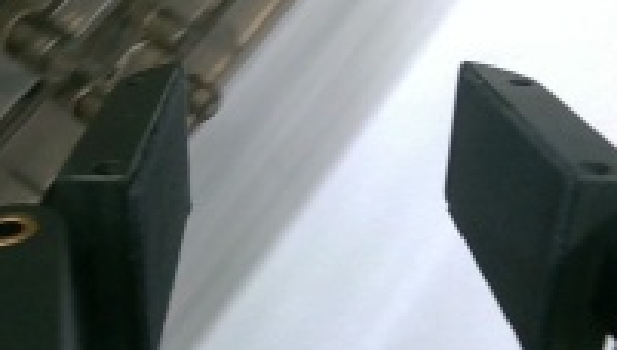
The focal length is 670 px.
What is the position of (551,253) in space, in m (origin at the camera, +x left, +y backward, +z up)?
(-0.030, -0.084, -0.010)

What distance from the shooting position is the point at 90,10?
0.12 m

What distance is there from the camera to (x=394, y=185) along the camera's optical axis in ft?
0.66

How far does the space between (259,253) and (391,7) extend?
0.303 feet

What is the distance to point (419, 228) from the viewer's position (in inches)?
7.76

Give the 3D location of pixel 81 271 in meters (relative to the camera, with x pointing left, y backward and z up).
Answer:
(0.027, -0.079, -0.012)

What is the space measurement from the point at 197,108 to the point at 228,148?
0.064 feet

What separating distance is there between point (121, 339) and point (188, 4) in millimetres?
108

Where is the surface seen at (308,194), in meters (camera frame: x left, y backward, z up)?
(0.000, -0.202, -0.006)

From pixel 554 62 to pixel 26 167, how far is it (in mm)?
159

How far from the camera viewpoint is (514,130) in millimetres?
92

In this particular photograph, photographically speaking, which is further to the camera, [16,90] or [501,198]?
[16,90]

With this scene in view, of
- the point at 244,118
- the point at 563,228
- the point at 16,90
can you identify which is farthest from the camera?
the point at 244,118

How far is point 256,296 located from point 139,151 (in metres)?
0.12

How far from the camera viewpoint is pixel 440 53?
8.45 inches

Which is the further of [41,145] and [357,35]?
[357,35]

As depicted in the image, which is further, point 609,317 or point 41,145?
point 41,145

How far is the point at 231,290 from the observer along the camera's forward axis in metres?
0.19

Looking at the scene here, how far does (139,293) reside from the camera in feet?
0.26

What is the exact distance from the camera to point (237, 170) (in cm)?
20.5

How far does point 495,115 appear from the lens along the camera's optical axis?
0.319 ft

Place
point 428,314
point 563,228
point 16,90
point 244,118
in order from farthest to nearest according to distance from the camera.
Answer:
point 244,118 → point 428,314 → point 16,90 → point 563,228

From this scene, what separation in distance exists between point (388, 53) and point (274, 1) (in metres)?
0.04
